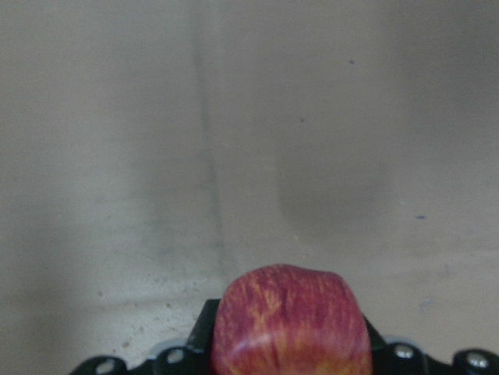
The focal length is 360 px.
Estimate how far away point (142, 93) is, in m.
0.235
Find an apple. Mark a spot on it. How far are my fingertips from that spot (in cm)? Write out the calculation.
Where the fingertips would meet: at (277, 318), depth ≈ 16.0 cm
Apple: at (288, 319), depth ≈ 12.3 cm
Forward = object depth − fingertip depth = 12.3 − 16.0 = -3.7 cm
Right of the fingertips ≈ 0.1 cm
Down from the fingertips ≈ -1.3 cm
Distance = √(forward² + right² + down²) = √((-3.7)² + 0.1² + (-1.3)²) = 3.9 cm
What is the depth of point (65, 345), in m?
0.253
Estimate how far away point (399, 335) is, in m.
0.247
